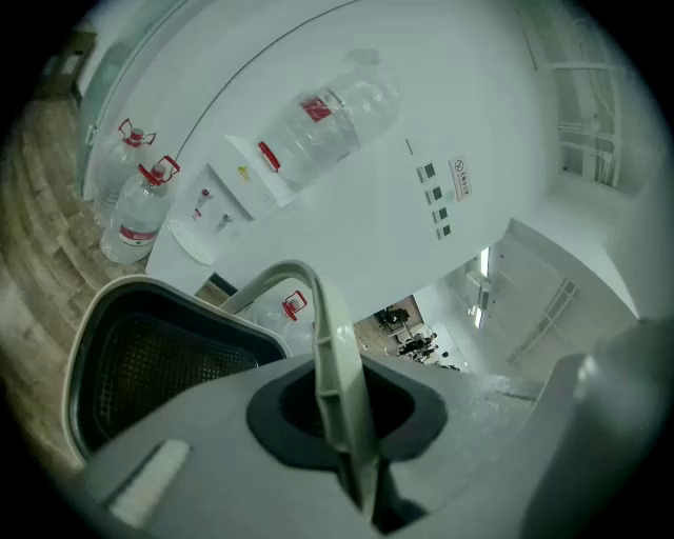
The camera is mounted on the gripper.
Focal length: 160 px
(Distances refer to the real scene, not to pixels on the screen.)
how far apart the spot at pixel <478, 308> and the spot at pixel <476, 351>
My estimate is 188.1 centimetres.

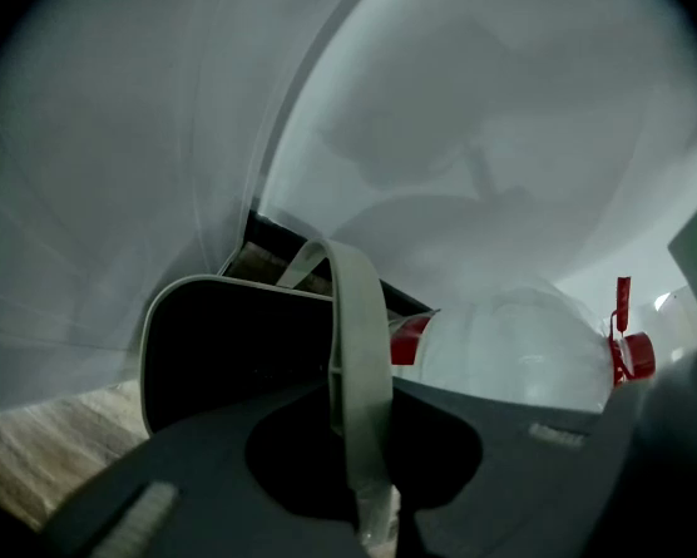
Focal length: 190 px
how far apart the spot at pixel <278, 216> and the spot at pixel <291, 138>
My estimate is 13.6 centimetres.

